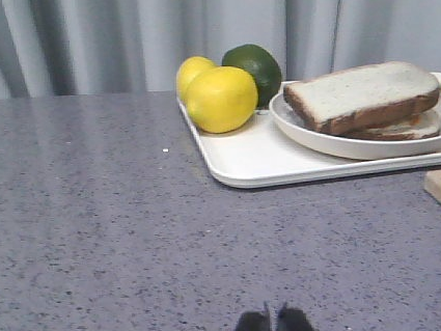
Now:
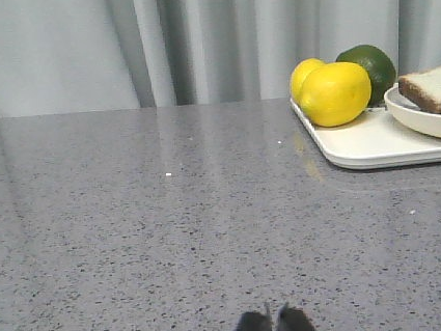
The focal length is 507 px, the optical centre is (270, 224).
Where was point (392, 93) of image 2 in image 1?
[278, 101]
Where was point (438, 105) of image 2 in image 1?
[318, 123]
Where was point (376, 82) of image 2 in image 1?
[262, 86]
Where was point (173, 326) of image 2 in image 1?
out of view
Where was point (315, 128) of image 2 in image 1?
[203, 136]
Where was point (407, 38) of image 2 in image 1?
[294, 35]
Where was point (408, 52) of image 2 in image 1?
[295, 48]
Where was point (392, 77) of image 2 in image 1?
[278, 80]
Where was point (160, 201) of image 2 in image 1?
[34, 228]
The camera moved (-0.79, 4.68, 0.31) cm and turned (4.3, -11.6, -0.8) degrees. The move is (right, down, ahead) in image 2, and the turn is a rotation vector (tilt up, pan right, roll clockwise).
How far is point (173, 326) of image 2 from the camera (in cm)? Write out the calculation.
Same point in image 1: out of view, so can't triangulate
Depth ≈ 24.7 cm
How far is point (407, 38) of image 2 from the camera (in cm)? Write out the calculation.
Same point in image 1: (294, 35)
Lens distortion: small
With the camera's turn undone = (294, 35) rotated by (-4.3, 11.6, 0.8) degrees = (400, 73)
Disparity in y = 73 - 38 = 35 px
Pixels from centre = 73 - 224 = -151 px
Depth = (focal length · move down - pixels from centre · move ahead) / disparity = (507 · 4.68 - (-151) · 0.31) / 35 = (2372.76 - (-46.81)) / 35 = 2419.57 / 35 = 69.1 cm
